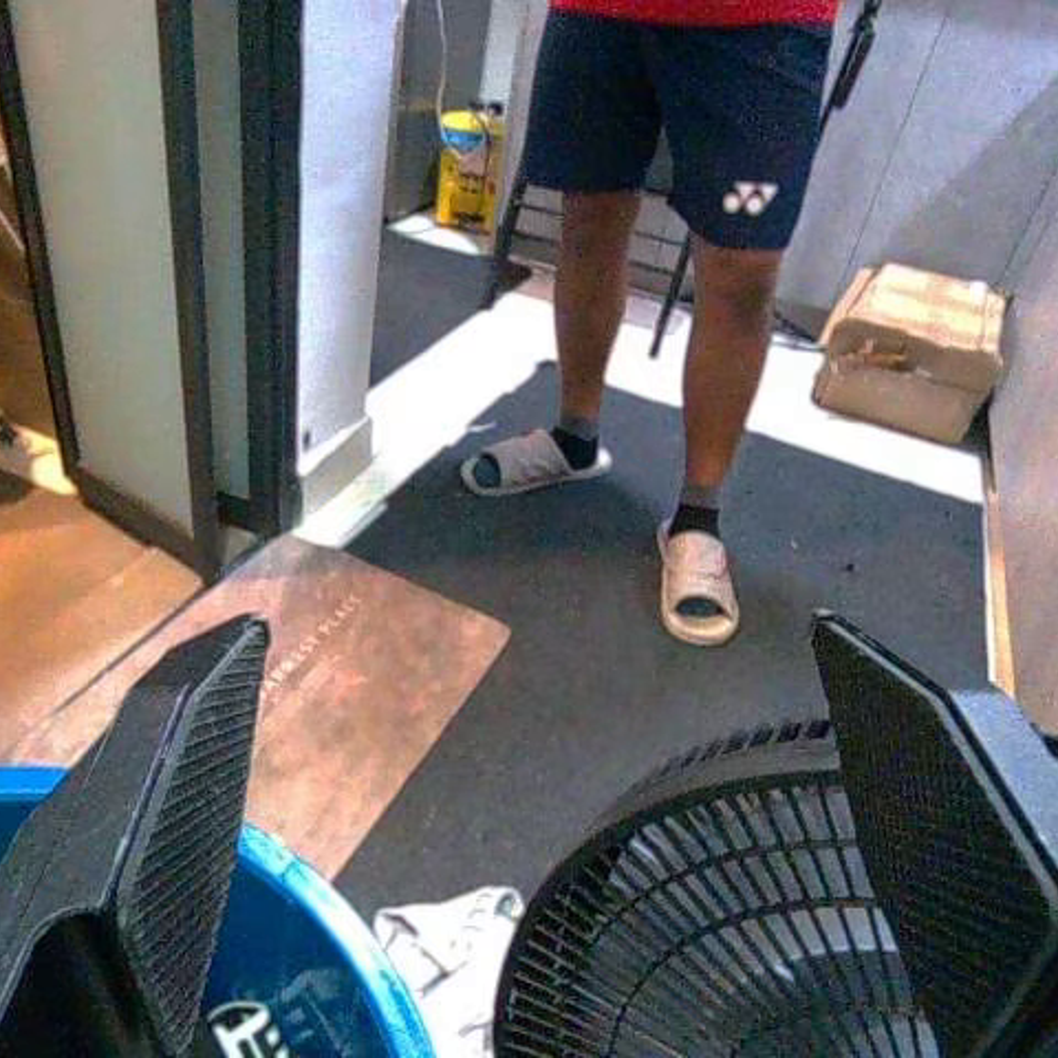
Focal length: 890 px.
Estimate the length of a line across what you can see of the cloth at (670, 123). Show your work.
True span ≈ 34.3 cm
Edge pixels: (532, 106), (817, 142)
Apparent span = √((817 − 532)² + (142 − 106)²) = 287 px
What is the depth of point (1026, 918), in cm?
6.9
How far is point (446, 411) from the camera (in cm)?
153.5
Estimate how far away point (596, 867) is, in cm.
34.9
